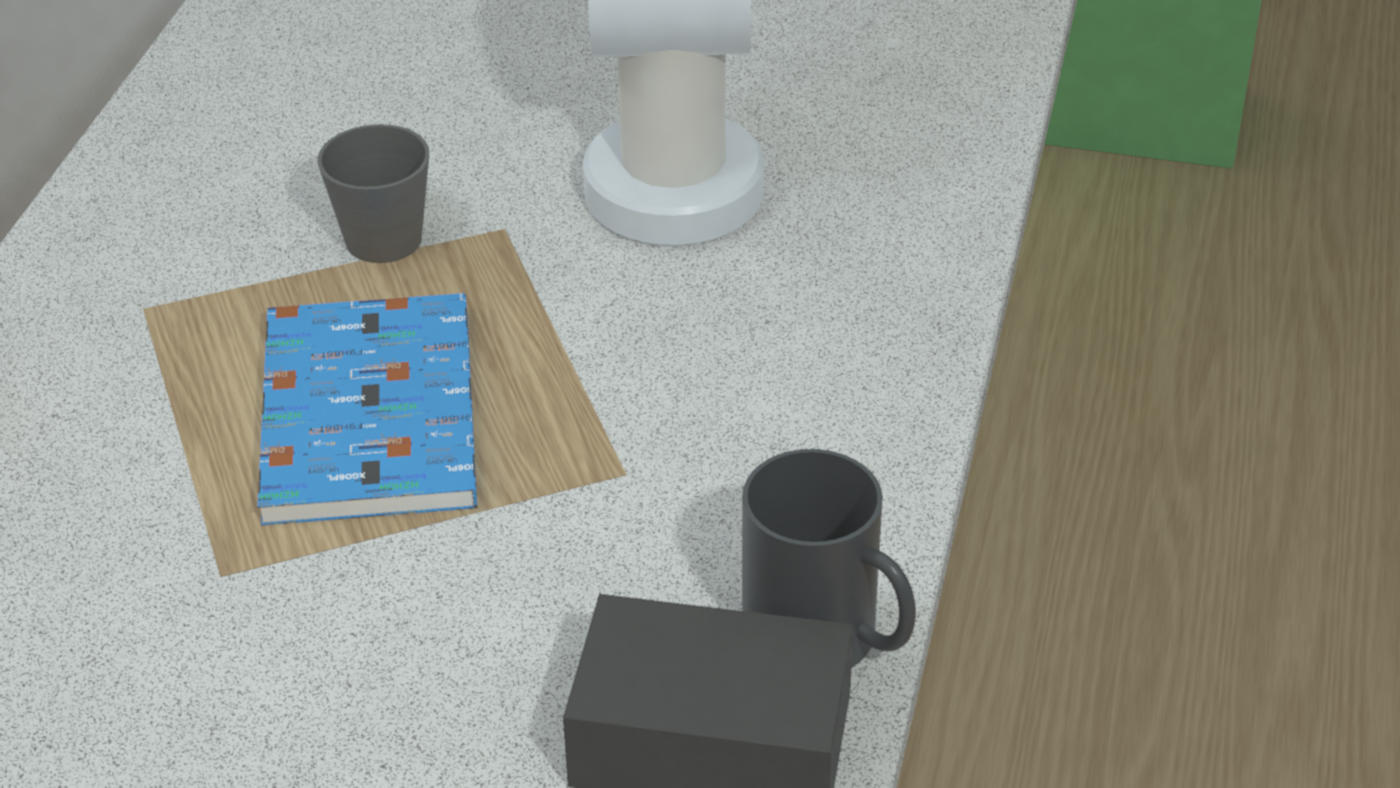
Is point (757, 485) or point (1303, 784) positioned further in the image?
point (1303, 784)

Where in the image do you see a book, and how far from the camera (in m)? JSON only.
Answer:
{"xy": [367, 410], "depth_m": 1.577}

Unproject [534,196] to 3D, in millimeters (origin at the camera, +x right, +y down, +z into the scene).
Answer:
(-125, -150, 1786)

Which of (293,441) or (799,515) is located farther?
(293,441)

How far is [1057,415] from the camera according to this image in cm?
300.4

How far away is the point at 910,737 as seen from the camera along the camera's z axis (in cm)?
260.4

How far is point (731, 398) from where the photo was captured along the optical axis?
1.609 meters

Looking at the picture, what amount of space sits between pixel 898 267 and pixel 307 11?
1.947 ft

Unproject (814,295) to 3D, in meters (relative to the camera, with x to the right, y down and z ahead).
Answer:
(0.082, -0.071, 1.693)

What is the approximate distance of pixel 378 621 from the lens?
1.455m

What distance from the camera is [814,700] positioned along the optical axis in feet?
4.338

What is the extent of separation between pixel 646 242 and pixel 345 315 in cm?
23.2

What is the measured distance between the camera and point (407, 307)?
165.9 centimetres

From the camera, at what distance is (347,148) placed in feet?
5.656

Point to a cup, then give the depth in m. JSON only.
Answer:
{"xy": [377, 189], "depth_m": 1.667}

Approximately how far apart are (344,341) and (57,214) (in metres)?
0.295

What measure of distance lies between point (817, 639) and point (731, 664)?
53 mm

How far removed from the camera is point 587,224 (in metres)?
1.759

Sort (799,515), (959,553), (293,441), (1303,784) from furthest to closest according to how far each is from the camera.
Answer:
(959,553) > (1303,784) > (293,441) > (799,515)
